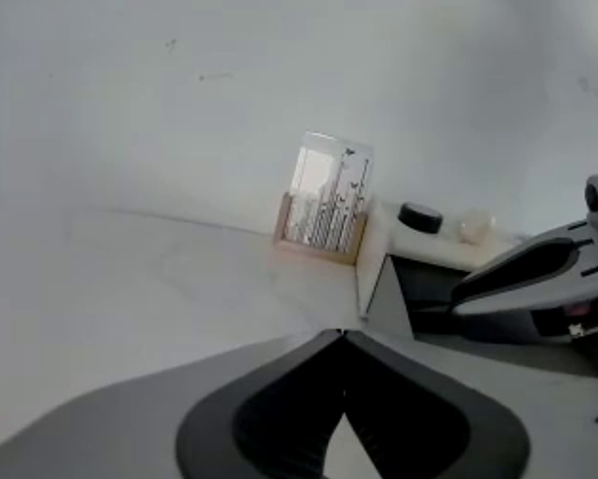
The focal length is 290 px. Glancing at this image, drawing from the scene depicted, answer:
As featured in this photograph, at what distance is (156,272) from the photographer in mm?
258

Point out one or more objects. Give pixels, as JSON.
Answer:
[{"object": "desk", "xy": [23, 278]}]

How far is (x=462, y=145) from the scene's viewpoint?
30.4 cm

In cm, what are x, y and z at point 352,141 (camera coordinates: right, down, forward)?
(6.2, -11.6, 32.4)

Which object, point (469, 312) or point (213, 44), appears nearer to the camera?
point (469, 312)

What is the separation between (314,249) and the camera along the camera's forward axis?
339mm

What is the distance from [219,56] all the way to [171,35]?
0.259 feet

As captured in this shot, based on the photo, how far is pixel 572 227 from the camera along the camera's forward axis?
14.9 cm

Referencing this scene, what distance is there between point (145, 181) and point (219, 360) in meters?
0.30

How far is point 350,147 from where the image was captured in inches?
12.78

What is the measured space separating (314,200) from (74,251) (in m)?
0.26

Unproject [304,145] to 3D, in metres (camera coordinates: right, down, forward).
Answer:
(0.005, -0.112, 0.331)

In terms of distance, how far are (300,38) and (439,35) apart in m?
0.17

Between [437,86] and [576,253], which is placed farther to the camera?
[437,86]

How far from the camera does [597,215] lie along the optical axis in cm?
12.1

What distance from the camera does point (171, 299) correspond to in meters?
0.23

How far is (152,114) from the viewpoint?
0.35 m

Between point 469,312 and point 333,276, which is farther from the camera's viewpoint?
point 333,276
